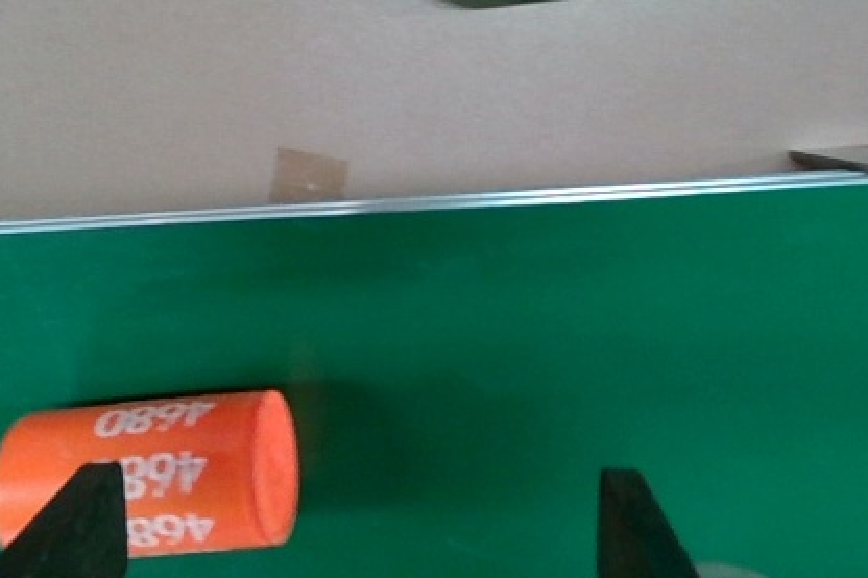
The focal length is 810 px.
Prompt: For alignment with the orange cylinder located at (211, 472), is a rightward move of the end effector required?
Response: No.

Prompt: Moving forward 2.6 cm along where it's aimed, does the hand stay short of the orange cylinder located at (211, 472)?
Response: Yes.

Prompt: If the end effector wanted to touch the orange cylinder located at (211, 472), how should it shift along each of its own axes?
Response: 4.7 cm to the left, 2.4 cm down, 5.7 cm forward.

